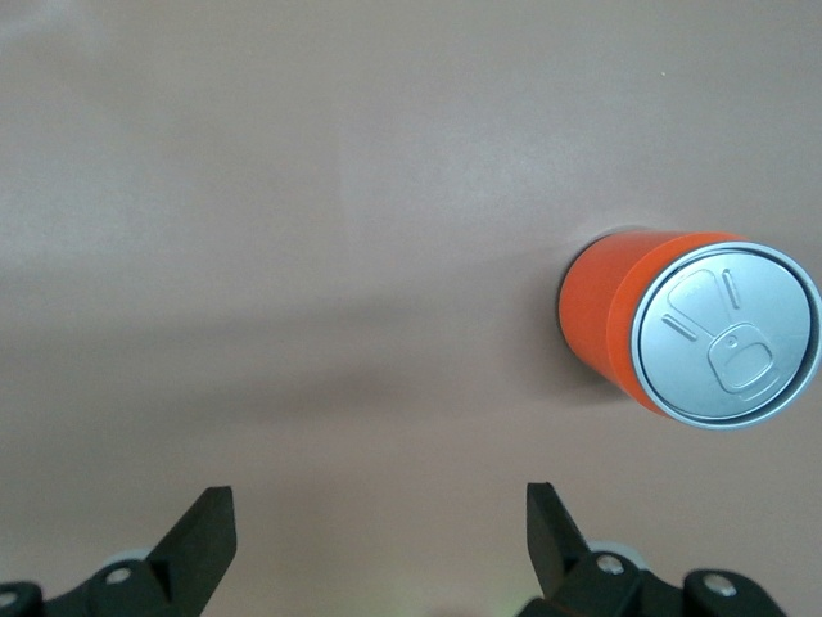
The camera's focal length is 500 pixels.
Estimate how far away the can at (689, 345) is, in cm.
44.2
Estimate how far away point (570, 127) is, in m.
0.591
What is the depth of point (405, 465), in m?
0.665
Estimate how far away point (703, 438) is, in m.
0.652
